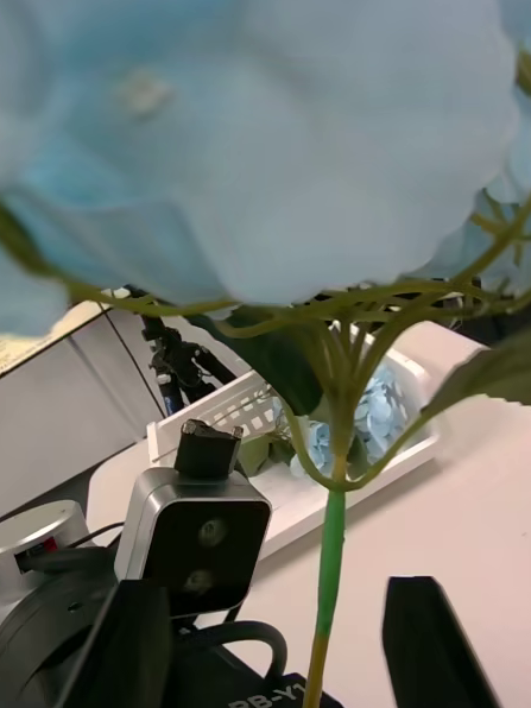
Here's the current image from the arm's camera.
What's the distance from my viewpoint to the surface at <509, 579>? Measure in centimetres.

Roughly 43.8 cm

The surface at <247, 468> or the surface at <19, 393>, which one's closer?

The surface at <247, 468>

How far from the camera would you say the surface at <288, 625> is? Measure in centimetres.

Roughly 49.2 cm

I need to know: is the surface at <397, 501> over 36 cm from the camera? Return a boolean.

True

Distance between the surface at <288, 625> and the surface at <272, 400> please
Measure in centimetres.

Roughly 36.1 cm

What distance separates the surface at <42, 427> from the camera? Measure in centimetres.

Roughly 225.3 cm

